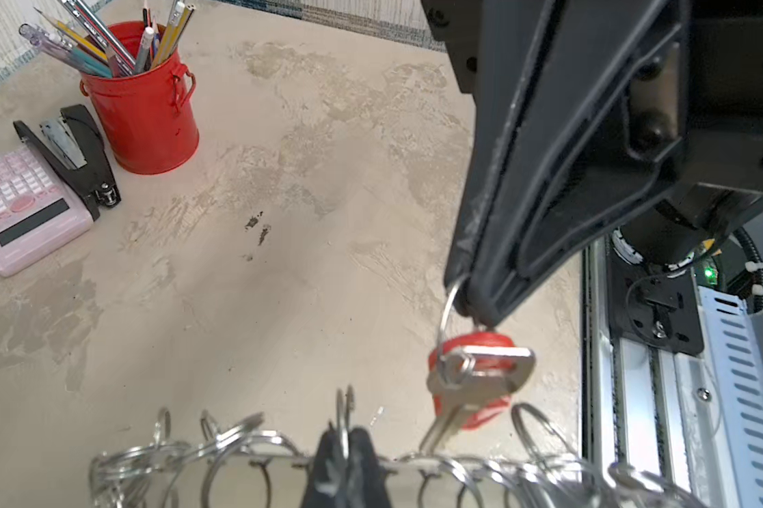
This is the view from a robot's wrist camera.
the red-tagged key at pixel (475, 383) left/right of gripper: right
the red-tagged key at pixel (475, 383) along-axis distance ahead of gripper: 0.5 inches
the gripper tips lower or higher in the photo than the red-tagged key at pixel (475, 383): lower
